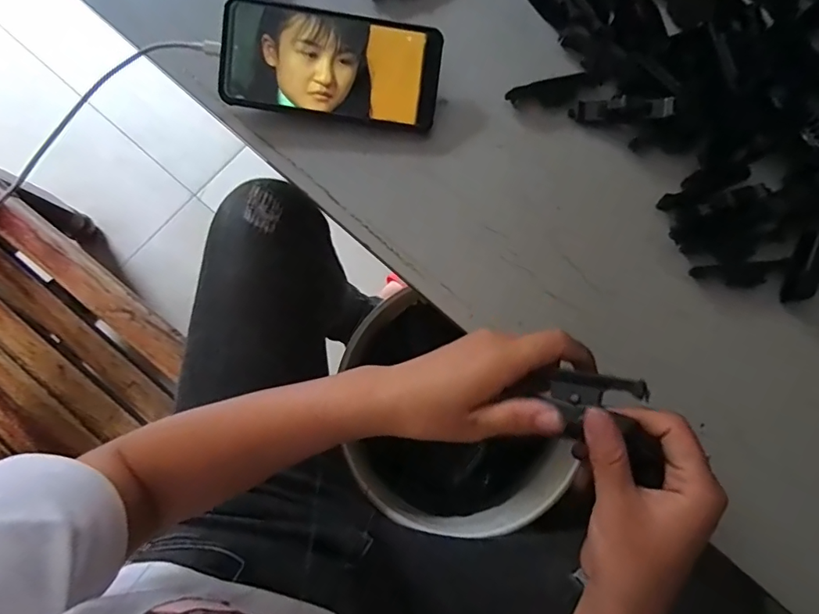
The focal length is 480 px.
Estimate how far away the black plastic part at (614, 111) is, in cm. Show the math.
Opposite edges: (568, 112), (674, 107)
Physical size ≈ 8.6 cm
Size in pixels = √((674 − 568)² + (112 − 107)²) = 106 px
Depth = focal length × physical size ÷ size in pixels = 480 × 8.6 ÷ 106 = 38.9 cm
